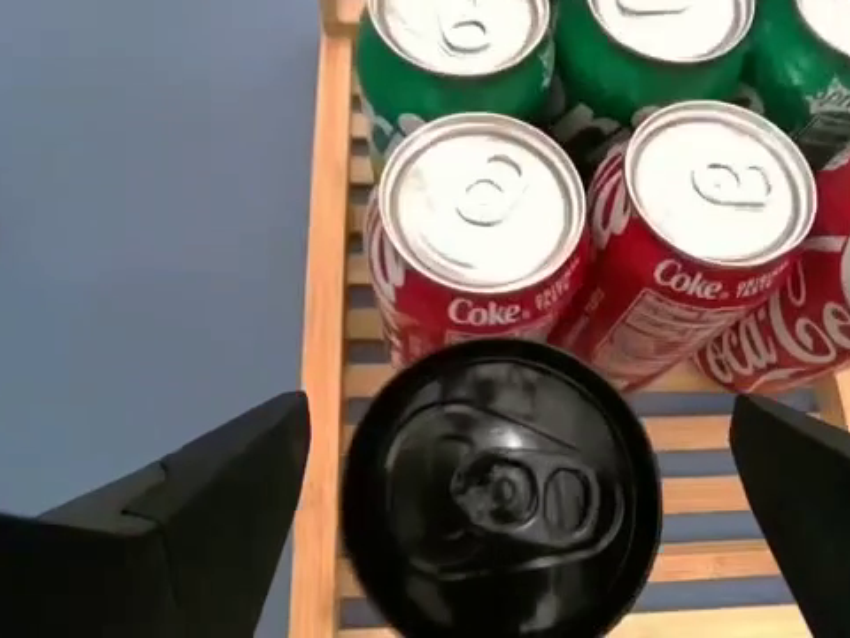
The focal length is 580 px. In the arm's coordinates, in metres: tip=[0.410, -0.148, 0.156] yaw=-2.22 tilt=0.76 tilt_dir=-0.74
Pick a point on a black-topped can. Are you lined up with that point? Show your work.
Black-topped can: pixel (502, 488)
Going straight down, the gripper lands at: (526, 420)
Gap right in the picture: about -0.005 m
Gap up in the picture: about -0.013 m
Picture right, in the arm's axes = (cos(yaw), sin(yaw)) = (cos(-2.22), sin(-2.22)) = (-0.605, -0.797)
Picture up, in the arm's axes = (-sin(yaw), cos(yaw)) = (0.797, -0.605)
Move = gap right * picture right + gap up * picture up = -0.005 * (-0.605, -0.797) + (-0.013) * (0.797, -0.605) = (-0.007, 0.012) m
Target = tip + move = (0.410, -0.148) + (-0.007, 0.012) = (0.403, -0.136) m
Distance to move = sqrt((-0.007)^2 + 0.012^2) = 0.014 m
Lined up (within 0.02 m)? 0.014 < 0.02, so yes
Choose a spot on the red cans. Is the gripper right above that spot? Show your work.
Red cans: pixel (597, 231)
Going straight down, the gripper lands at: (526, 420)
Gap right in the picture: about 0.029 m
Gap up in the picture: about 0.065 m
Picture right, in the arm's axes = (cos(yaw), sin(yaw)) = (cos(-2.22), sin(-2.22)) = (-0.605, -0.797)
Picture up, in the arm's axes = (-sin(yaw), cos(yaw)) = (0.797, -0.605)
Move = gap right * picture right + gap up * picture up = 0.029 * (-0.605, -0.797) + 0.065 * (0.797, -0.605) = (0.034, -0.062) m
Target = tip + move = (0.410, -0.148) + (0.034, -0.062) = (0.444, -0.210) m
Distance to move = sqrt(0.034^2 + (-0.062)^2) = 0.071 m
Lined up (within 0.02 m)? 0.071 >= 0.02, so no
